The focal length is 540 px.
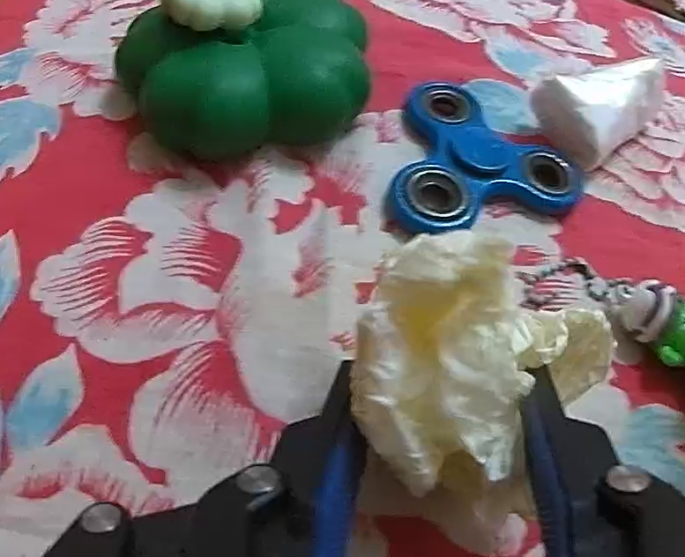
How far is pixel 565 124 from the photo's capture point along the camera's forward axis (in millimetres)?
179

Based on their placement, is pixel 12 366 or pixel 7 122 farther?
pixel 7 122

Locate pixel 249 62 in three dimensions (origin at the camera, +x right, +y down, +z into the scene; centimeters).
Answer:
(-3.2, -6.7, 16.1)

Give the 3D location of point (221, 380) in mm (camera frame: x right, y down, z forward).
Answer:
(-31, 26, 135)

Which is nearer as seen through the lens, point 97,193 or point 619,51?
point 97,193

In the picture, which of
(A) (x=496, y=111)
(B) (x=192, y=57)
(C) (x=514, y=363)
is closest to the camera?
(C) (x=514, y=363)

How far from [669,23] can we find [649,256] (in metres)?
0.229

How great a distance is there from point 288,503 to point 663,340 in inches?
4.70

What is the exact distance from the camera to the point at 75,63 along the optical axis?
19.5 centimetres

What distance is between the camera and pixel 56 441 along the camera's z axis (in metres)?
0.121

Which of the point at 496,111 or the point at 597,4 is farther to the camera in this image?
the point at 597,4

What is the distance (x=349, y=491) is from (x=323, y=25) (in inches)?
6.16

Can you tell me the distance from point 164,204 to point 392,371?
0.324ft

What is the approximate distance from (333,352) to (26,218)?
108 millimetres

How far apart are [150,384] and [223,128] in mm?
78

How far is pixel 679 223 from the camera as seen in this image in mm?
183

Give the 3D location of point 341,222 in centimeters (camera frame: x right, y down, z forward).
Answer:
(0.0, -1.7, 16.5)

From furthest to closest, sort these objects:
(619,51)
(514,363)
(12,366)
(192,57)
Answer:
(619,51) > (192,57) > (12,366) > (514,363)

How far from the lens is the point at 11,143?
0.555ft

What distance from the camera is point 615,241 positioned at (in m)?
0.173

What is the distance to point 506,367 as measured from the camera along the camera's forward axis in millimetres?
95

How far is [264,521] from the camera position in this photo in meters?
0.078

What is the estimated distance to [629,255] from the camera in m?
0.171
